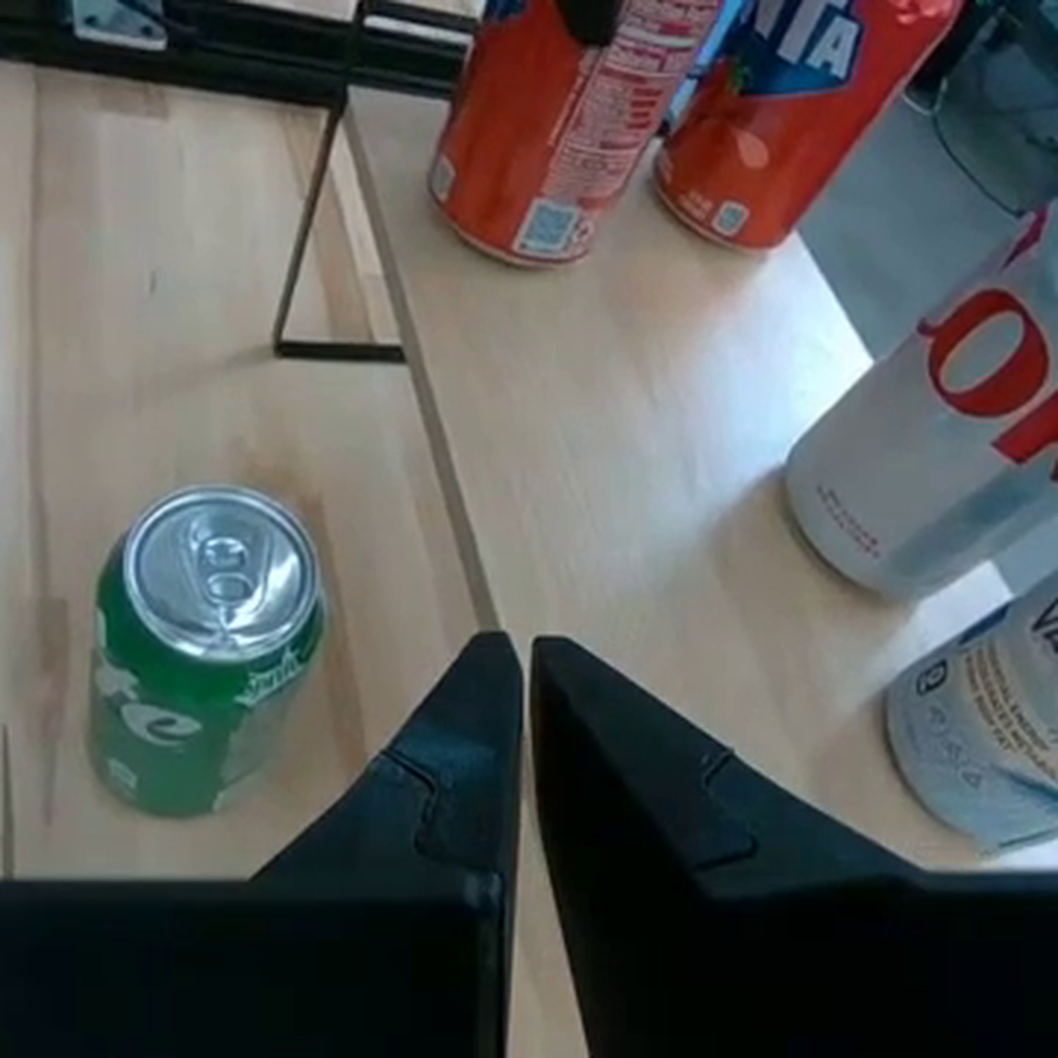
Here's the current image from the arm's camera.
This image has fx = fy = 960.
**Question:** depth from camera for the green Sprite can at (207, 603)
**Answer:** 25.2 cm.

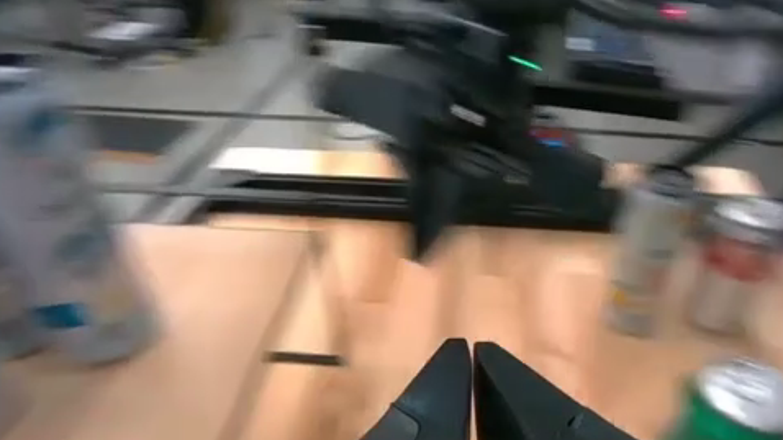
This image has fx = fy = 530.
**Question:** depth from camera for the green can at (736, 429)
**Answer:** 30.0 cm.

